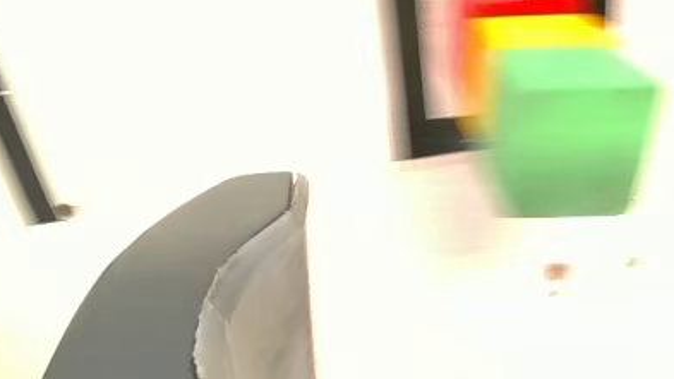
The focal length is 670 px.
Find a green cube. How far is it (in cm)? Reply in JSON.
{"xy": [575, 112], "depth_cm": 18.1}
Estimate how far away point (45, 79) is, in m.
0.302
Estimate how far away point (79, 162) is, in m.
0.322
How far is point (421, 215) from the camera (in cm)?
33.5
